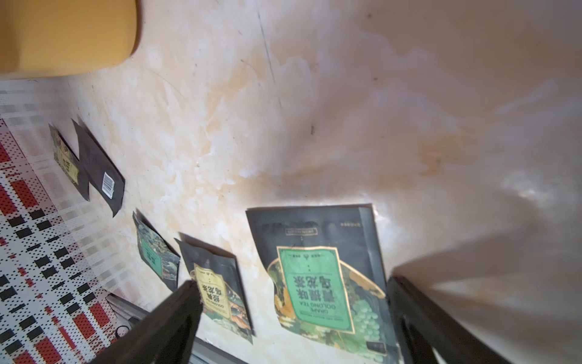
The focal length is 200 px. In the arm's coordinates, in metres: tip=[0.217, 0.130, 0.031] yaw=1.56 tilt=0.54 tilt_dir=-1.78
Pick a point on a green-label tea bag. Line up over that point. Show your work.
Green-label tea bag: at (318, 249)
Spot straight below the gripper: (317, 258)
Offset right in the picture ~ 0.001 m
Offset up in the picture ~ 0.007 m
Picture right, in the arm's axes = (cos(yaw), sin(yaw)) = (cos(1.56), sin(1.56)) = (0.011, 1.000)
Picture up, in the arm's axes = (-sin(yaw), cos(yaw)) = (-1.000, 0.011)
Move = offset right * picture right + offset up * picture up = 0.001 * (0.011, 1.000) + 0.007 * (-1.000, 0.011) = (-0.007, 0.001) m
Target = tip + move = (0.217, 0.130) + (-0.007, 0.001) = (0.210, 0.131) m
Length of the move = sqrt((-0.007)**2 + 0.001**2) = 0.007 m
Lined up before the move (within 0.02 m)? 0.007 < 0.02, so yes
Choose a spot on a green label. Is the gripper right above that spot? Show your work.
Green label: at (312, 272)
Spot straight below the gripper: (317, 258)
Offset right in the picture ~ -0.002 m
Offset up in the picture ~ -0.010 m
Picture right, in the arm's axes = (cos(yaw), sin(yaw)) = (cos(1.56), sin(1.56)) = (0.011, 1.000)
Picture up, in the arm's axes = (-sin(yaw), cos(yaw)) = (-1.000, 0.011)
Move = offset right * picture right + offset up * picture up = -0.002 * (0.011, 1.000) + (-0.010) * (-1.000, 0.011) = (0.010, -0.002) m
Target = tip + move = (0.217, 0.130) + (0.010, -0.002) = (0.227, 0.128) m
Length of the move = sqrt(0.010**2 + (-0.002)**2) = 0.010 m
Lined up (within 0.02 m)? 0.010 < 0.02, so yes
